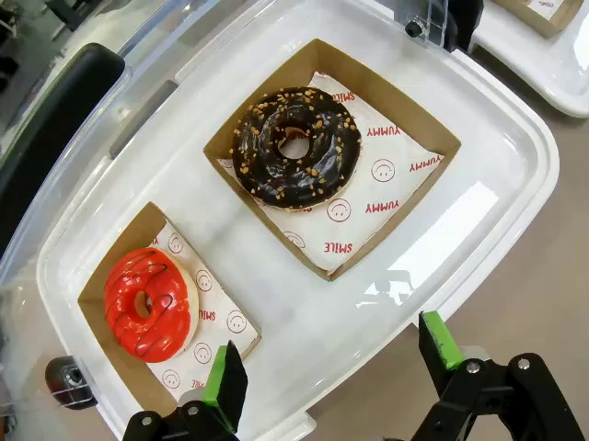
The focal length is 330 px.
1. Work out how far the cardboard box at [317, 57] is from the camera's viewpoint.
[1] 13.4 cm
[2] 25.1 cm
2
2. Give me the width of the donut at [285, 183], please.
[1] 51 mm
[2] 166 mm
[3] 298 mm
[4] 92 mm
4
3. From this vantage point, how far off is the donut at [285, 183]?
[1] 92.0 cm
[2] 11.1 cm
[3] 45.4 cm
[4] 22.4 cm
4
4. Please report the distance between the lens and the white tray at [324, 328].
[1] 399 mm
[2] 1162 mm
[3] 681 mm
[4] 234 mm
4
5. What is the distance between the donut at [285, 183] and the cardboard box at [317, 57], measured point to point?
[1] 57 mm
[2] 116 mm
2
